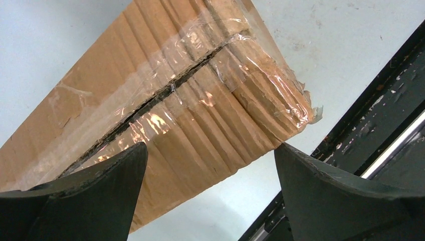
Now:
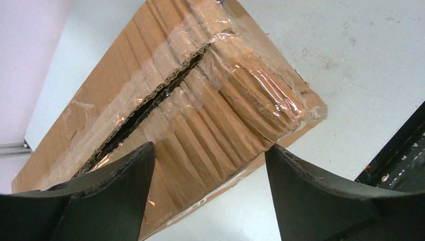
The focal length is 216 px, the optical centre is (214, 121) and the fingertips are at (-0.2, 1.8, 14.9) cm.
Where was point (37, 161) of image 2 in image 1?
[18, 147]
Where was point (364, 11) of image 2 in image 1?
out of view
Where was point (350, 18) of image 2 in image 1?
[317, 1]
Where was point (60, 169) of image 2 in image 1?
[53, 157]
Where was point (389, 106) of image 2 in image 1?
[346, 85]
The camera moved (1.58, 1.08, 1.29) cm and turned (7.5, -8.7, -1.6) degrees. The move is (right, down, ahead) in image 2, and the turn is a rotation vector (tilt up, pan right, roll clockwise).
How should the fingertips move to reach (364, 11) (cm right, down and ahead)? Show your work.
Same point in image 1: out of view, so can't triangulate
Depth ≈ 26.5 cm
Right of the camera ≈ 18.7 cm
Down from the camera ≈ -13.6 cm
From the fingertips = (right, down, depth) - fingertips = (18.7, -13.6, 26.5) - (-0.2, 1.8, 14.9) = (18.9, -15.4, 11.6) cm
Is that point where the fingertips would close? no
